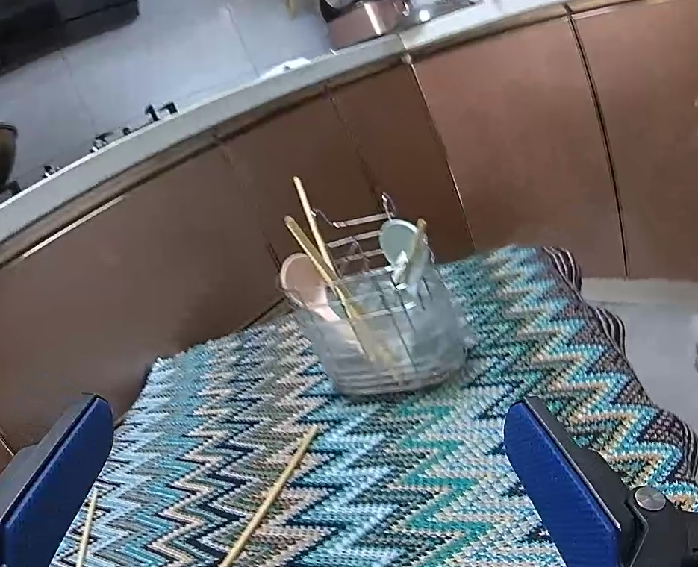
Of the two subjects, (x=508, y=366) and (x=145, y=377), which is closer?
(x=508, y=366)

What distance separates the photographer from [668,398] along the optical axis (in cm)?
75.8

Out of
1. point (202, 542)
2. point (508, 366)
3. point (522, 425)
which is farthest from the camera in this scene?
point (508, 366)

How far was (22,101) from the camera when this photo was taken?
91.2 cm

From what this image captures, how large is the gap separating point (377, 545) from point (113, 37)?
1369 millimetres

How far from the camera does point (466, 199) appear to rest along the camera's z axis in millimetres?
1206

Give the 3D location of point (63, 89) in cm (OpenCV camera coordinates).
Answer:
(-76.0, -52.3, 98.7)

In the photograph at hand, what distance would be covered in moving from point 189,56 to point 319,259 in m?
1.139

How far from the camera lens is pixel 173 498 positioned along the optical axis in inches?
15.58

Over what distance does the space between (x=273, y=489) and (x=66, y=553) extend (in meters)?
0.249

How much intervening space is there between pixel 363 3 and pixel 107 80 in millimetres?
860

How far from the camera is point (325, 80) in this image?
2.898 feet

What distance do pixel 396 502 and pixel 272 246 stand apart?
588 mm

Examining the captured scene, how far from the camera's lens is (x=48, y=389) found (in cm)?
56.2

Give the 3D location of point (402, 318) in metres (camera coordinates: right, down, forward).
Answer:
(0.045, 0.030, 0.385)

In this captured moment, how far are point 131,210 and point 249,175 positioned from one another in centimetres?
22.6

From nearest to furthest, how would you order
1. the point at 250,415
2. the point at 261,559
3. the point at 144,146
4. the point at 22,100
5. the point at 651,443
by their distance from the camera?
the point at 651,443 → the point at 261,559 → the point at 250,415 → the point at 144,146 → the point at 22,100

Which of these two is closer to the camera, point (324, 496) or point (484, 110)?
point (324, 496)

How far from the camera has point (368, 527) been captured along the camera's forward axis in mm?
300

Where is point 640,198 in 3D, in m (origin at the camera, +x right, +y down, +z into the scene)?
(0.656, -0.181, 0.871)

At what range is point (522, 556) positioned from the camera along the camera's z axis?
0.233 m

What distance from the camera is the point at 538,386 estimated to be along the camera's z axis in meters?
0.357

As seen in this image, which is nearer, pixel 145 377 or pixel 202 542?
pixel 202 542
